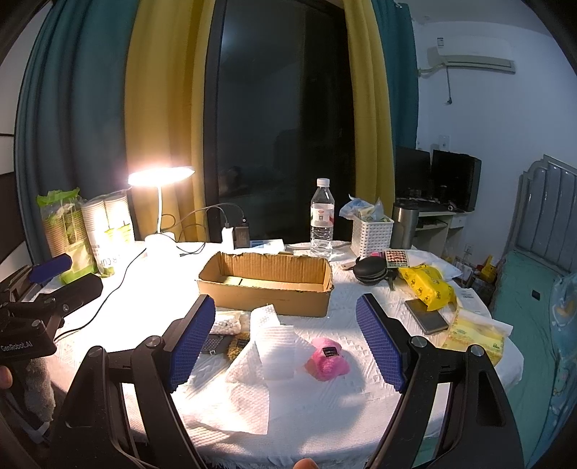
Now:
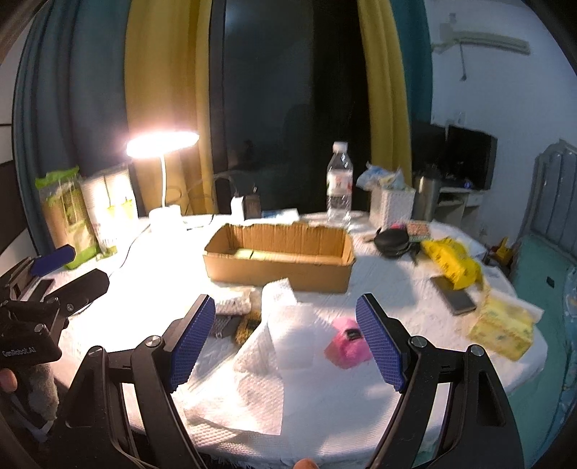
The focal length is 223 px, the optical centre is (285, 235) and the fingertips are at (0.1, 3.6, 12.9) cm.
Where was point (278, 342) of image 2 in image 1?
[264, 357]
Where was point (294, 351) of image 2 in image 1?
[278, 365]
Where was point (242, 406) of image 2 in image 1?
[234, 412]
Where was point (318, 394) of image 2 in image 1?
[299, 401]
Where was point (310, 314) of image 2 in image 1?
[291, 334]
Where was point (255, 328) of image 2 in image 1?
[244, 346]
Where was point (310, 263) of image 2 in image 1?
[293, 290]
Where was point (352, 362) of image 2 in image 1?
[328, 375]
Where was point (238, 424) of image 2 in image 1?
[231, 426]
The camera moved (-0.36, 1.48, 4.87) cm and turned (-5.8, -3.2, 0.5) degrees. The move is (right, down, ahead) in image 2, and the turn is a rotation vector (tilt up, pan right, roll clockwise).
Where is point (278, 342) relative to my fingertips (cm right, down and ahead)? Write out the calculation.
Match in image 1: (264, 357)
Lens distortion: too large to triangulate
Depth by eye ≈ 20.9 cm
Right of the camera ≈ -0.7 cm
Down from the camera ≈ 10.9 cm
From the fingertips = (right, down, depth) − fingertips = (-0.7, 10.9, 20.9) − (0.1, 3.6, 12.9) = (-0.8, 7.3, 8.0) cm
Is that point where the fingertips would close? no
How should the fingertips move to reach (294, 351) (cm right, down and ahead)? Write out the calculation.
Match in image 1: (278, 365)
Lens distortion: too large to triangulate
Depth by eye ≈ 20.9 cm
Right of the camera ≈ 1.0 cm
Down from the camera ≈ 12.0 cm
From the fingertips = (right, down, depth) − fingertips = (1.0, 12.0, 20.9) − (0.1, 3.6, 12.9) = (0.9, 8.4, 8.0) cm
Is that point where the fingertips would close? no
